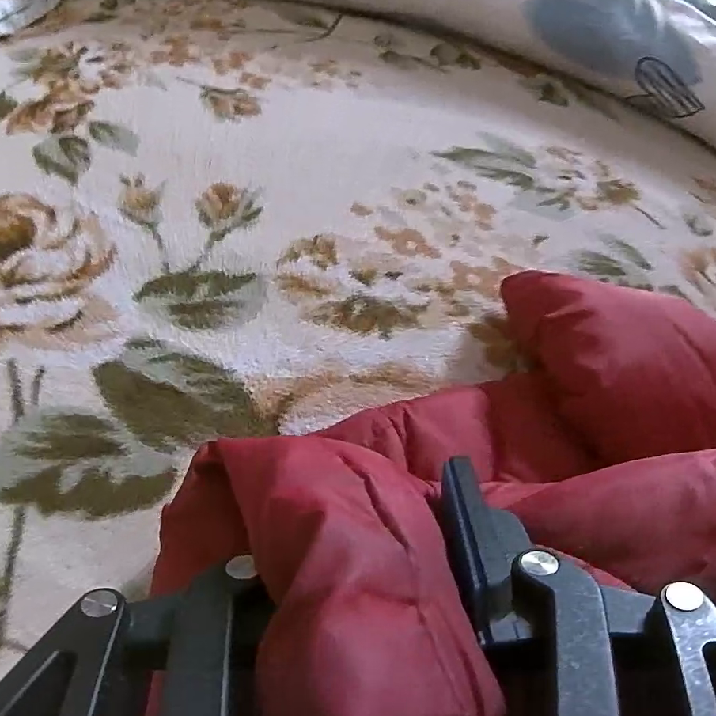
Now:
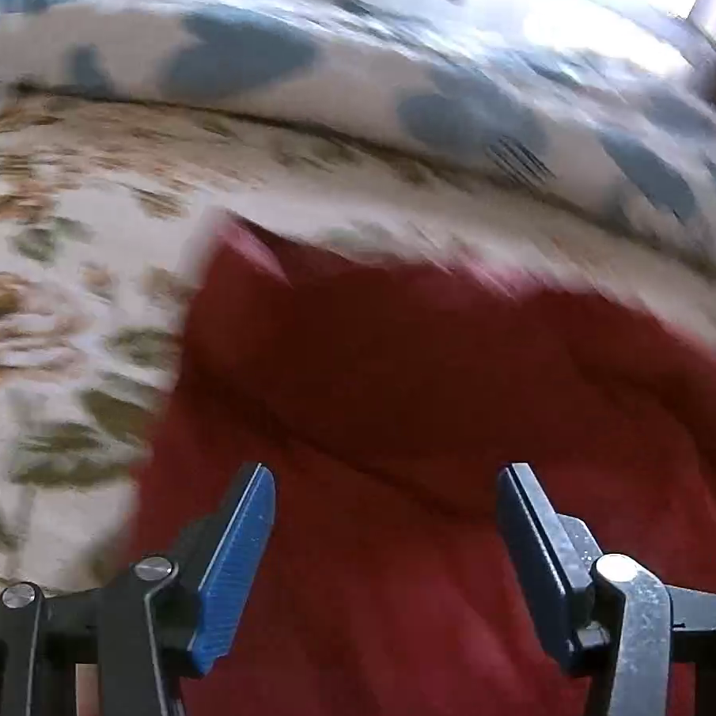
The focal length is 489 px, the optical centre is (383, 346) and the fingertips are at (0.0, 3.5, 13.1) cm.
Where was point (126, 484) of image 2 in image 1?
[148, 511]
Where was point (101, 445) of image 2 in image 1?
[119, 450]
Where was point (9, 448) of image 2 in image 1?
out of view
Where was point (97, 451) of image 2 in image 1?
[112, 459]
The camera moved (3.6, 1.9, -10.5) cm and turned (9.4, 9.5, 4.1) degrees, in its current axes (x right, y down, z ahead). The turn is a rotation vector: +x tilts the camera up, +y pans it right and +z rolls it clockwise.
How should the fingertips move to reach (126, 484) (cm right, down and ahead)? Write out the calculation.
Same point in image 1: (148, 511)
Lens distortion: large, but it mostly cancels out here
With the camera's turn undone = (148, 511) rotated by (-9.4, -9.5, -4.1) degrees = (32, 654)
Parallax in y = 654 − 484 = 170 px
Pixels from centre = 654 − 346 = 308 px
Depth = (focal length × move down − pixels from centre × move ahead) / parallax = (489 × 1.9 − 308 × (-10.5)) / 170 = (929.1 − (-3234)) / 170 = 4163.1 / 170 = 24.5 cm
Right of the camera ≈ -14.7 cm
Down from the camera ≈ 7.9 cm
From the fingertips = (right, down, depth) − fingertips = (-14.7, 7.9, 24.5) − (0.0, 3.5, 13.1) = (-14.7, 4.4, 11.4) cm
Is that point where the fingertips would close? no
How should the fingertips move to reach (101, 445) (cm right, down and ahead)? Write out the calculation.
Same point in image 1: (119, 450)
Lens distortion: large, but it mostly cancels out here
With the camera's turn undone = (119, 450) rotated by (-9.4, -9.5, -4.1) degrees = (-4, 582)
Parallax in y = 582 − 445 = 137 px
Pixels from centre = 582 − 346 = 236 px
Depth = (focal length × move down − pixels from centre × move ahead) / parallax = (489 × 1.9 − 236 × (-10.5)) / 137 = (929.1 − (-2478)) / 137 = 3407.1 / 137 = 24.9 cm
Right of the camera ≈ -16.5 cm
Down from the camera ≈ 5.8 cm
From the fingertips = (right, down, depth) − fingertips = (-16.5, 5.8, 24.9) − (0.0, 3.5, 13.1) = (-16.5, 2.3, 11.8) cm
Is that point where the fingertips would close? no
